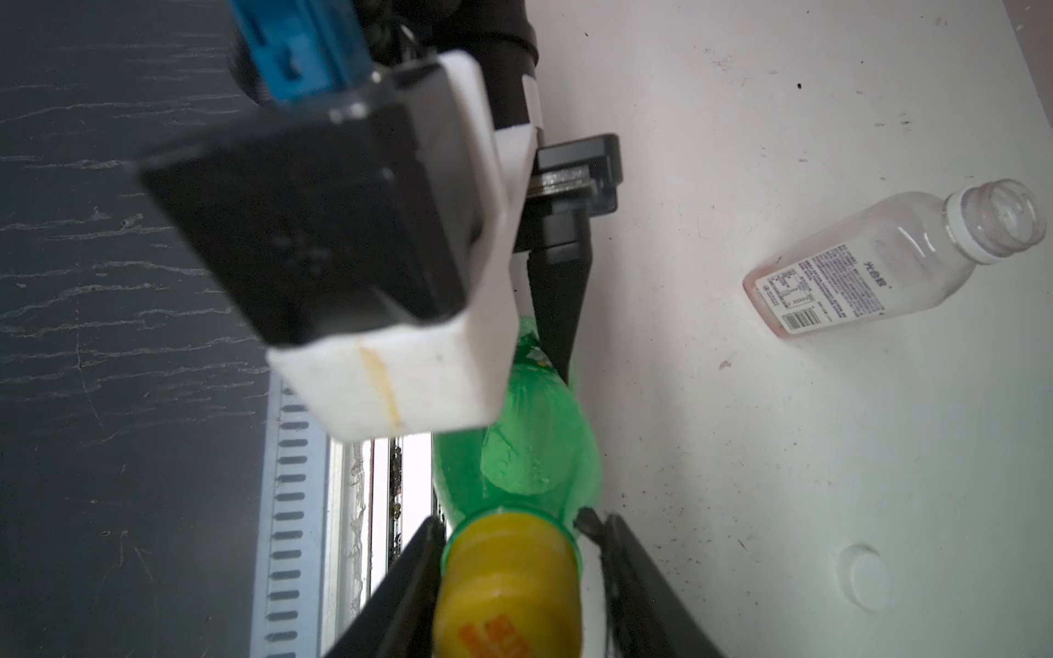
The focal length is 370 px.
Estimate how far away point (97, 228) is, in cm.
25.9
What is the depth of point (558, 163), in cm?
10.9
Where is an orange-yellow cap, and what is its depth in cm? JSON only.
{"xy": [510, 597], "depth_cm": 6.6}
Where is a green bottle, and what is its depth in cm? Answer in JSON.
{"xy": [524, 551], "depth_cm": 7.2}
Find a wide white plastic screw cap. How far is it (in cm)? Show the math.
Pixel: (864, 579)
Opposite edges: (845, 597), (882, 560)
Size in pixels = √((882 − 845)² + (597 − 560)²) = 52 px
Actual size ≈ 4.3 cm
Depth = focal length × actual size ÷ size in pixels = 370 × 4.3 ÷ 52 = 30.6 cm
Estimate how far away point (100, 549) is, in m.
0.225
